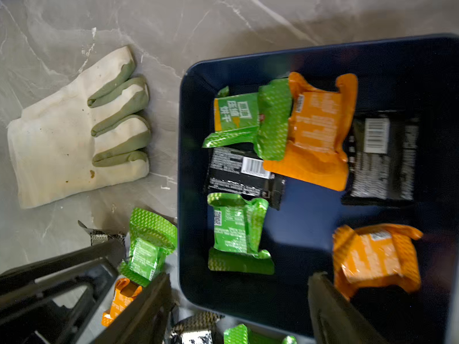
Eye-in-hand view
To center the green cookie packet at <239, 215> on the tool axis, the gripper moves 0.4 centimetres to the right and 2.8 centimetres down.
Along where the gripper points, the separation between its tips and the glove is 18.2 centimetres.
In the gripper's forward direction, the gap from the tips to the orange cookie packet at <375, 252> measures 4.8 centimetres.
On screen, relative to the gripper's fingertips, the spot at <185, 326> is lower.
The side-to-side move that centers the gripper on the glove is 20.9 centimetres to the left.
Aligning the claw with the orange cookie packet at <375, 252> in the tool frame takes 10.9 centimetres to the right and 3.2 centimetres down.
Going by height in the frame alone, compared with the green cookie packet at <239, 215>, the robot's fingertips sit lower.
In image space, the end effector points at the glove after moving up.
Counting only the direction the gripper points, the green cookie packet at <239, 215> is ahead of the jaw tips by 8.4 centimetres.
